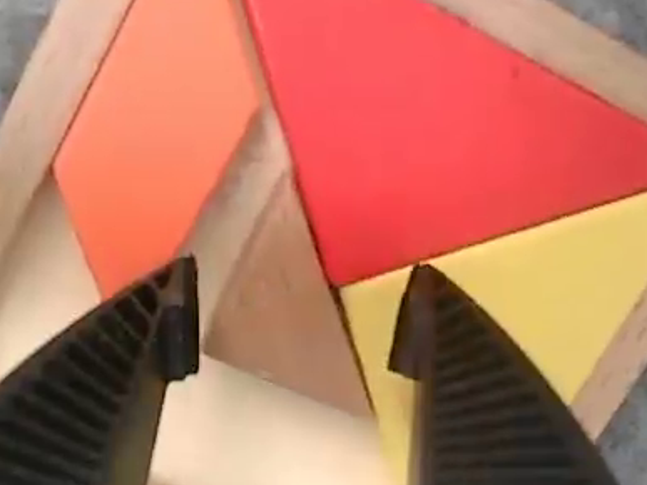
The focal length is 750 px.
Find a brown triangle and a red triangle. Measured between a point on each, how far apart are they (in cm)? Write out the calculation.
Brown triangle: pixel (276, 330), depth ≈ 13.2 cm
Red triangle: pixel (437, 142), depth ≈ 12.5 cm
Offset in the image plane ≈ 4.2 cm
Depth offset = 13.2 - 12.5 = 0.7 cm
Distance = √(offset in the image plane² + depth offset²) = √(4.2² + 0.7²) = 4.3 cm
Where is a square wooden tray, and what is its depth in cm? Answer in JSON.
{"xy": [266, 474], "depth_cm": 14.4}
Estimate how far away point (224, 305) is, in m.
0.133
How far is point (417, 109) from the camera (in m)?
0.124
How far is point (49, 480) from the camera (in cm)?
8.1
